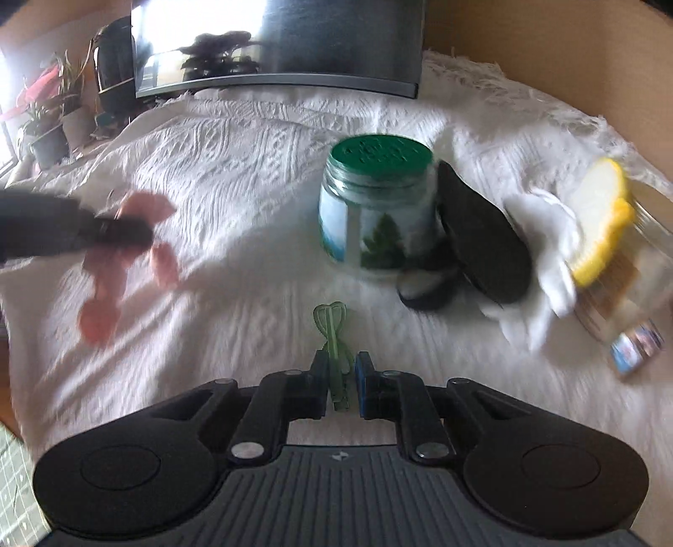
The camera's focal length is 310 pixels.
Which one is farther, camera-wise: the point at (427, 435) or the jar @ (374, 214)? -> the jar @ (374, 214)
How far from the camera would you say the point at (370, 396) is? Roughly is fine. -> 9 centimetres
The point at (410, 247) or the point at (78, 217): which one is farther away from the camera? -> the point at (410, 247)
I want to know how far the point at (280, 23) is from the camera. Roughly is fine. -> 29 centimetres
What distance is the point at (91, 185) from the camera at? Roughly is fine. -> 32 centimetres
Looking at this photo, what's the depth of the point at (383, 37)? Roughly is fine. -> 24 centimetres
